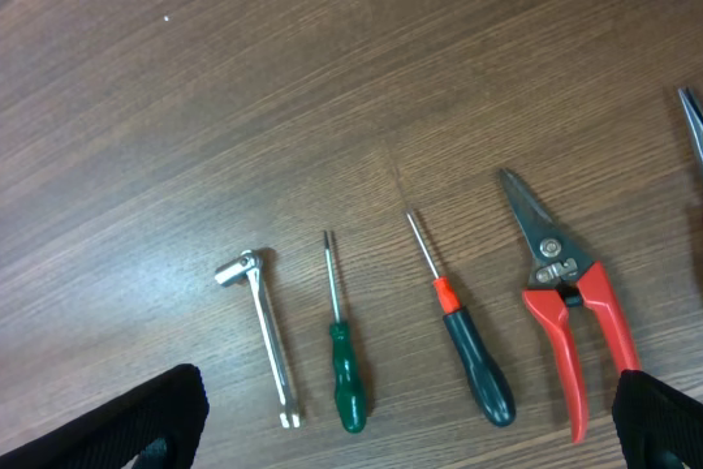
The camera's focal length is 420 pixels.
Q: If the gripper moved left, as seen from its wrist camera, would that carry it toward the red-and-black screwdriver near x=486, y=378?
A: no
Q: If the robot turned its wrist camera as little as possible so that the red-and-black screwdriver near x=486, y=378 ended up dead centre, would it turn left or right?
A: right
